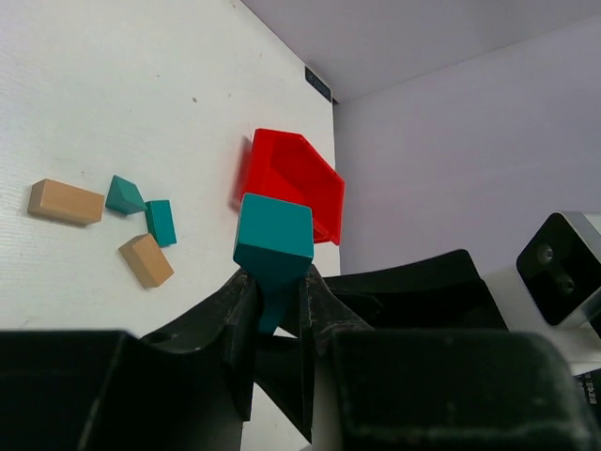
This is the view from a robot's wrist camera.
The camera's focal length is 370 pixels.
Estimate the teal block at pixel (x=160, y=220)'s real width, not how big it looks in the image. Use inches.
1.0 in

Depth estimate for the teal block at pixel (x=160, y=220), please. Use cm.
39.3 cm

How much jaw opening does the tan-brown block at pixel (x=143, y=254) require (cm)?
3.3 cm

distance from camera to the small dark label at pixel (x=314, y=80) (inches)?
30.0 in

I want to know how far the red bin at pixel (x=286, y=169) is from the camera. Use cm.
60.3 cm

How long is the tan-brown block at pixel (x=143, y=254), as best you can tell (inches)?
2.0 in

